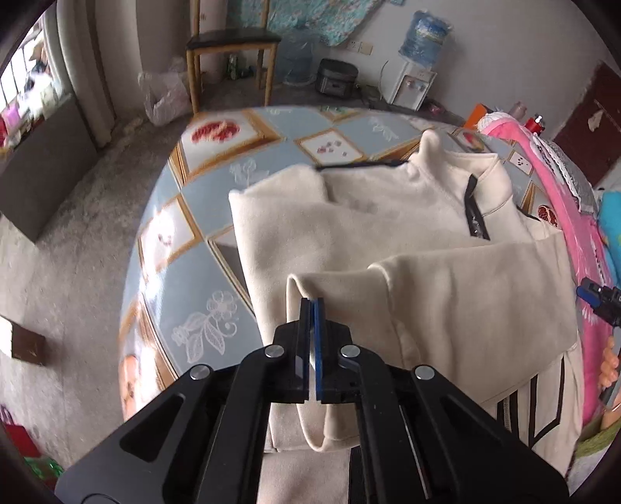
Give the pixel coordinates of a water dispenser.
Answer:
(417, 50)

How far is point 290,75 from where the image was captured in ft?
4.017

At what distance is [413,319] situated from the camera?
0.148 meters

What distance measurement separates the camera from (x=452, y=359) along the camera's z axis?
14.3 centimetres

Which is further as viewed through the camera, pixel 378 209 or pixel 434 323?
pixel 378 209

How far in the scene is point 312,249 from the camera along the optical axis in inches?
6.99

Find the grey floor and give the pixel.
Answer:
(58, 271)

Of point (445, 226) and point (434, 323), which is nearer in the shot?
point (434, 323)

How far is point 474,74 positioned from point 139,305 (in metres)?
2.295

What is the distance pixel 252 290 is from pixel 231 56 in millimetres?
1644

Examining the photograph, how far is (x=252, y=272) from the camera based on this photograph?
16.1 cm

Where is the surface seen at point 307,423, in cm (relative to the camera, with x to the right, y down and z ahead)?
(-0.2, 8.7, 9.4)

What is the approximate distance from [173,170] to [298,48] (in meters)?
1.379

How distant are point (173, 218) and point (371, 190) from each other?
7.58 inches

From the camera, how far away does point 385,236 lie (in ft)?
0.670

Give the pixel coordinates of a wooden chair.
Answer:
[232, 42]

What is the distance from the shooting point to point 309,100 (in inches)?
46.93

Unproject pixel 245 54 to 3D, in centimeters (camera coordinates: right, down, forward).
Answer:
(-43.7, -126.0, 113.5)

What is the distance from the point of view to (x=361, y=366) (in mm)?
72

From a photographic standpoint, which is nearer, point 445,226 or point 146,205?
point 445,226
